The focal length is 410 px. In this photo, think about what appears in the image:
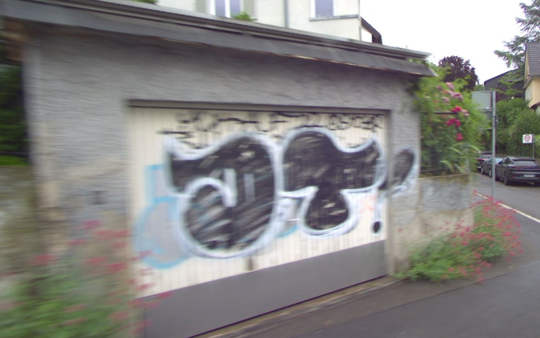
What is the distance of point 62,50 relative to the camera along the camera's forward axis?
3291mm

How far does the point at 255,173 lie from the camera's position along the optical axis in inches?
173

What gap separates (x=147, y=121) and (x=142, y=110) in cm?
10

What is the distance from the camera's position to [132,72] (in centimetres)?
361

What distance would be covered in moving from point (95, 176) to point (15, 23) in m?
1.17

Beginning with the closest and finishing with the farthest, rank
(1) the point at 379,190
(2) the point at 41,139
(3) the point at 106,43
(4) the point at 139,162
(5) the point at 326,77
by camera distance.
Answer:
(2) the point at 41,139 < (3) the point at 106,43 < (4) the point at 139,162 < (5) the point at 326,77 < (1) the point at 379,190

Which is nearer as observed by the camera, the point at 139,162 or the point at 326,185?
the point at 139,162

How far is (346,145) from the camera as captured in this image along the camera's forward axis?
5153 mm

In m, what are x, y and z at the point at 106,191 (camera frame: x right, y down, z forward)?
(-1.33, 0.18, 3.53)

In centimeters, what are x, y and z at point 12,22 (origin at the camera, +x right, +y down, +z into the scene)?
(-178, -98, 307)

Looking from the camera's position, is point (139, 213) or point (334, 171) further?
point (334, 171)

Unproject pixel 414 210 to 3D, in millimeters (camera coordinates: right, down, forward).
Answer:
(2097, 580, 5721)

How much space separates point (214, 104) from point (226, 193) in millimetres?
864

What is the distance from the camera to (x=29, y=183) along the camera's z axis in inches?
133

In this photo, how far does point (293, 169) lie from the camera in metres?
4.69

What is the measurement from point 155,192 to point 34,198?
3.03 ft

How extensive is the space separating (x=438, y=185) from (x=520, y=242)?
2683 millimetres

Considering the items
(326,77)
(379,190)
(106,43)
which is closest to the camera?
(106,43)

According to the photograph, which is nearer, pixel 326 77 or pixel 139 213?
pixel 139 213

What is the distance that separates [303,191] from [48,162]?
257 centimetres

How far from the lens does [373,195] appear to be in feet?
17.8

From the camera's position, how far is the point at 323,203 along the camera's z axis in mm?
4870

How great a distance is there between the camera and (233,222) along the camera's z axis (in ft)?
14.1
